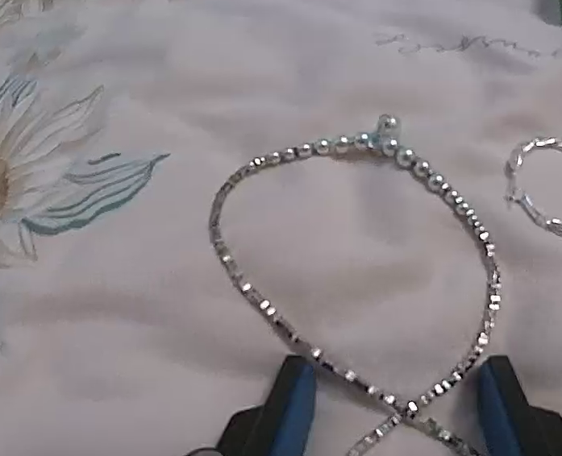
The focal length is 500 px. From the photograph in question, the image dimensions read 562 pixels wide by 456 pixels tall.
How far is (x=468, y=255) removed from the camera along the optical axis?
0.12 meters

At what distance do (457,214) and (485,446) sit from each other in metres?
0.06

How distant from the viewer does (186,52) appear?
196 millimetres

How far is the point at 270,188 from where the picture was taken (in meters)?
0.14

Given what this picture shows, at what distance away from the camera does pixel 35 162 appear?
175 millimetres

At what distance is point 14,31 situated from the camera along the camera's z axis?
9.99 inches

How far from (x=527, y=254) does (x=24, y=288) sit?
14.8 cm

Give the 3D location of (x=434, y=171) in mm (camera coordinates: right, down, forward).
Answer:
(44, -17, 138)

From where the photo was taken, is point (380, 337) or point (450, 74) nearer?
point (380, 337)

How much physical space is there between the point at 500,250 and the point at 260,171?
0.07 metres

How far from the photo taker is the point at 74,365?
4.83 inches

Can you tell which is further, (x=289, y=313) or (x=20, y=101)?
(x=20, y=101)

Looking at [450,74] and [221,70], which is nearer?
[450,74]

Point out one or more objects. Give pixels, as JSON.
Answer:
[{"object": "silver chain necklace", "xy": [355, 259]}]

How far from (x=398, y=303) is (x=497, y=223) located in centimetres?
3.6

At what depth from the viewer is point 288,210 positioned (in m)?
0.14

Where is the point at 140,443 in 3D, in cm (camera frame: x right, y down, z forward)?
(-3.6, 5.0, 10.7)

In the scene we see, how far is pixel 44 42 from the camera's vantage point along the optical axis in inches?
9.21
